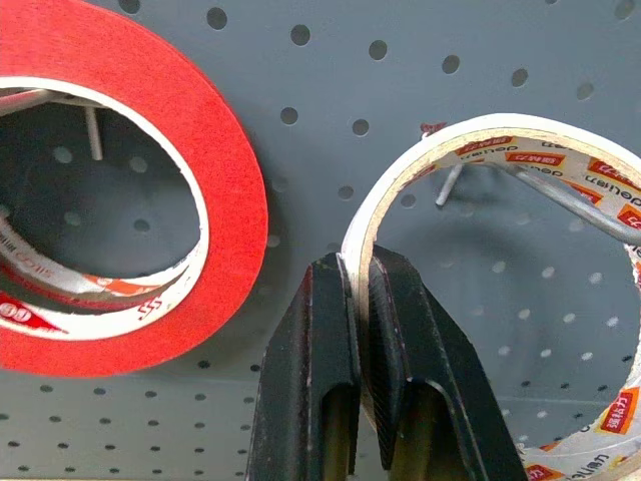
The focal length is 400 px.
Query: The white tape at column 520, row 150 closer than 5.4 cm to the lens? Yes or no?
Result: No
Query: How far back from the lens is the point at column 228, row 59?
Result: Roughly 12.0 cm
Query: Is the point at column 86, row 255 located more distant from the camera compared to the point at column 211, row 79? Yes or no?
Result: Yes
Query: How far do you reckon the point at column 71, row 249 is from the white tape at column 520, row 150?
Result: Roughly 15.0 cm
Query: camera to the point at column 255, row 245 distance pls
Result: Roughly 12.3 cm
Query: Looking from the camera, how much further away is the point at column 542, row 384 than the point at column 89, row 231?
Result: Roughly 5.9 cm
